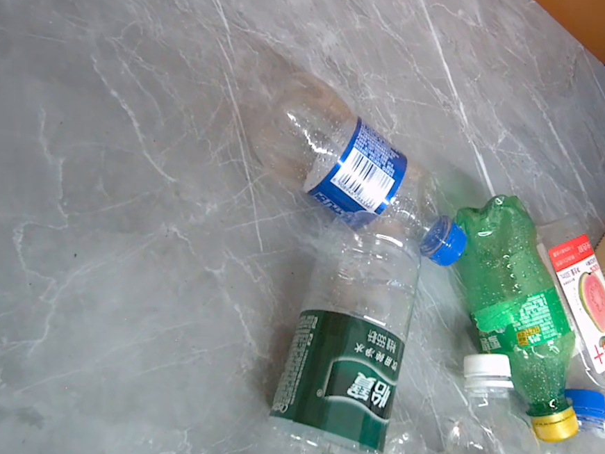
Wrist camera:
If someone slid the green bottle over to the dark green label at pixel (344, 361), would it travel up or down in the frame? Down.
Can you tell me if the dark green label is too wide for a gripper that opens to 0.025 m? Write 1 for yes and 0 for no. 1
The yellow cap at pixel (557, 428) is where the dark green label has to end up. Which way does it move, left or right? Right.
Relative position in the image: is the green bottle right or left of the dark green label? Right.
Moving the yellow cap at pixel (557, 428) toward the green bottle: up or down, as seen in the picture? Up.
